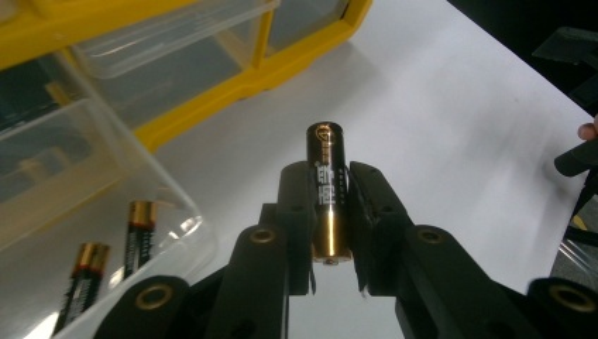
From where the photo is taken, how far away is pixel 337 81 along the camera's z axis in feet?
0.990

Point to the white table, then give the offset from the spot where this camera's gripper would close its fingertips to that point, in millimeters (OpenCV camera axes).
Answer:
(459, 141), offset (154, -36, 198)

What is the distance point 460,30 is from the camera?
0.401 metres

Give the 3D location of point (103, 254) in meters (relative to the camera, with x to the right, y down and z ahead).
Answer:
(-0.100, 0.043, 0.155)

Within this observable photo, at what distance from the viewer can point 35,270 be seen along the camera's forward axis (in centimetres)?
17.1

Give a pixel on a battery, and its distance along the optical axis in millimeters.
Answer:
(326, 191), 90 millimeters

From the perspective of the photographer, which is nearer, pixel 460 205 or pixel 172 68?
pixel 172 68

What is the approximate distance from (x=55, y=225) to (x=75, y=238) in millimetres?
14

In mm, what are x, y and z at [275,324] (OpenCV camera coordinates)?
(-4, 24, 48)

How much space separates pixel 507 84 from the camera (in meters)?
0.377

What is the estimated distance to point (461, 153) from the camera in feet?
1.001

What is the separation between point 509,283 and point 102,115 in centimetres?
31.2

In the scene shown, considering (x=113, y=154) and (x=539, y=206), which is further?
(x=539, y=206)

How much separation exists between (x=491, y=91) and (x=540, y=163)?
98 mm

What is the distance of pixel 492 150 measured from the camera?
0.319 meters

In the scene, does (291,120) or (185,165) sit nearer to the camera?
(185,165)

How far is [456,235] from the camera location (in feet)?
0.858

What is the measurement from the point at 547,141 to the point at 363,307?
307 mm

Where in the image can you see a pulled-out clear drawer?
(106, 205)

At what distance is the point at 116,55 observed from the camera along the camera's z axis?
0.433 feet
